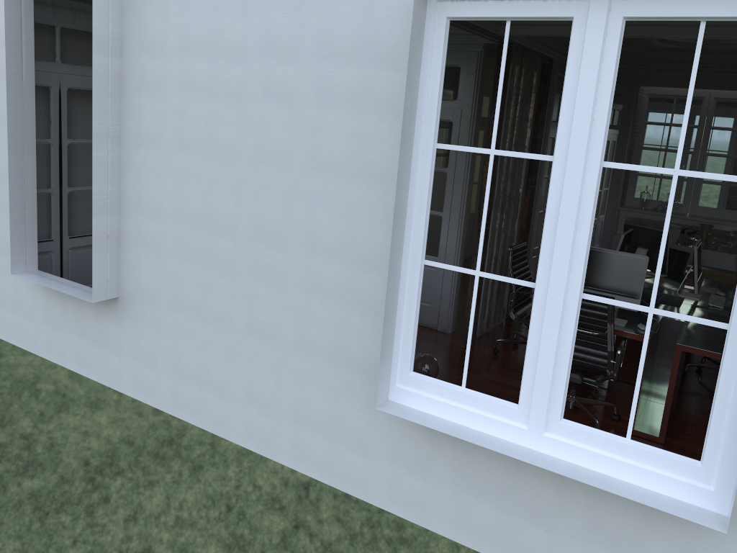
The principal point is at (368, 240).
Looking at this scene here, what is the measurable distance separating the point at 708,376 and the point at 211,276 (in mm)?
4566

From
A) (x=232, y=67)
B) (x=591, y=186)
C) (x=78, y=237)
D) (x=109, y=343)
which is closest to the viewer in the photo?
(x=591, y=186)

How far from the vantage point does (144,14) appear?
3930 mm

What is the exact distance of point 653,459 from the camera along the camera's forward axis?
256 centimetres

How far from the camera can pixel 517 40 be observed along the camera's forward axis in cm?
552

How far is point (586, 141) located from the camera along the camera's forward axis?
8.30ft

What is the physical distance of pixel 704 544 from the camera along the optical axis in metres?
2.61

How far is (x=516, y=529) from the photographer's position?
305 centimetres

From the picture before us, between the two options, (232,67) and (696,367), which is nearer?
(232,67)

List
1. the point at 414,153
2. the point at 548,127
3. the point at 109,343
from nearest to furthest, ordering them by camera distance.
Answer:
the point at 414,153
the point at 109,343
the point at 548,127

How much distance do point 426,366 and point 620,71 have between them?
4.78 m

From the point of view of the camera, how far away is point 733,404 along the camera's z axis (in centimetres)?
237

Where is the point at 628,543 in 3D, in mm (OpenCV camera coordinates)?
(1133, 1317, 2776)

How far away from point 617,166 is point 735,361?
2.77 feet

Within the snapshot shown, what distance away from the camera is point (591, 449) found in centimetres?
268

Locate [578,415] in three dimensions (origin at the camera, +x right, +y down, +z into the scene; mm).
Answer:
(1565, 1305, 4754)

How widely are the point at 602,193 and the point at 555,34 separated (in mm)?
5900

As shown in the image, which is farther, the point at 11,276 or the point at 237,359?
the point at 11,276

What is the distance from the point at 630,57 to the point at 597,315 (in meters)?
4.38

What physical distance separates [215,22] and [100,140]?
1119 millimetres

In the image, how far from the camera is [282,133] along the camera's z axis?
3.49 m

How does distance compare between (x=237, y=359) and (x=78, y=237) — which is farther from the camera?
(x=78, y=237)

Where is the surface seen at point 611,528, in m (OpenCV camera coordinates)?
(1.07, 1.27, 2.81)
